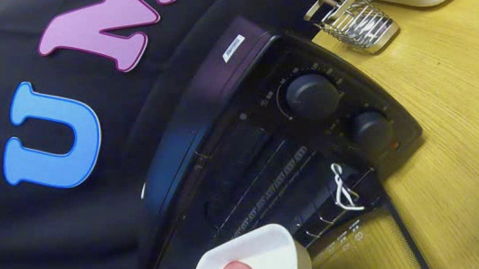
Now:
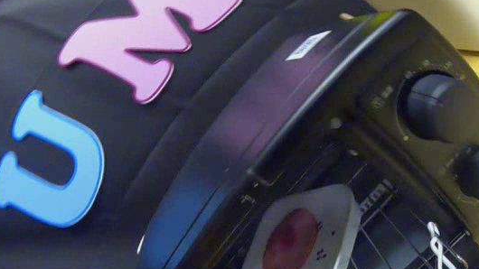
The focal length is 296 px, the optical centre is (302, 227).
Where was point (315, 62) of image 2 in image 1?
[230, 71]
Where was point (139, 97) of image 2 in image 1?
[121, 67]
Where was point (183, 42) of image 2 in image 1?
[152, 16]
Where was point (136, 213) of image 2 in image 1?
[136, 164]
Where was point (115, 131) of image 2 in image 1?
[105, 99]
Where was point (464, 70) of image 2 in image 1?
[331, 65]
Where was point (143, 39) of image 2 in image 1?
[114, 19]
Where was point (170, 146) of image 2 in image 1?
[156, 104]
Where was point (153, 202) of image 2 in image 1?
[149, 153]
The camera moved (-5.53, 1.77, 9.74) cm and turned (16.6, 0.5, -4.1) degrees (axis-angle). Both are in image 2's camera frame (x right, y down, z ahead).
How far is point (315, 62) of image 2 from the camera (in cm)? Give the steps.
Same point in image 1: (230, 71)
Lens distortion: too large to triangulate
Depth ≈ 12.2 cm
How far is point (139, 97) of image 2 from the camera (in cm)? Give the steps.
Same point in image 1: (121, 67)
Lens distortion: too large to triangulate
Depth ≈ 50.4 cm
